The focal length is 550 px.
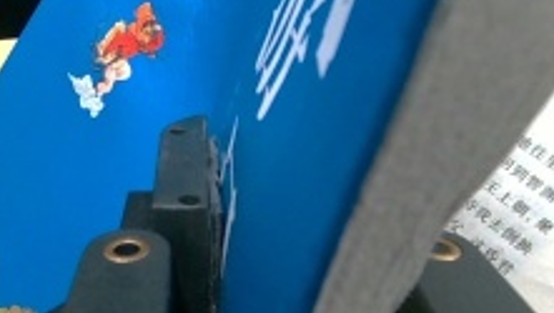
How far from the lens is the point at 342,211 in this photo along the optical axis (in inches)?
2.22

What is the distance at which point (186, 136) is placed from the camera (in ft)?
0.344

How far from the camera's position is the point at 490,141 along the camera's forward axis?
0.054 meters

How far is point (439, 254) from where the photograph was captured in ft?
0.253

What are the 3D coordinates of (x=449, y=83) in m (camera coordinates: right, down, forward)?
(0.015, -0.007, 0.050)

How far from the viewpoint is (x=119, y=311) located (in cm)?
6.0

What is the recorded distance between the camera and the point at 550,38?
0.050m

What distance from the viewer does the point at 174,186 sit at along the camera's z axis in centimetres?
8.2

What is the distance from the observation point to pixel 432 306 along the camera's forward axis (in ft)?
0.218

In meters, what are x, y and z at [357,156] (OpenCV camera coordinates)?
(0.008, 0.000, 0.054)

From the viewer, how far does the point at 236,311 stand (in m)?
0.077

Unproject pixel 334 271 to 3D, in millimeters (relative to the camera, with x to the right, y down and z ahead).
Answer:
(6, 12, 59)
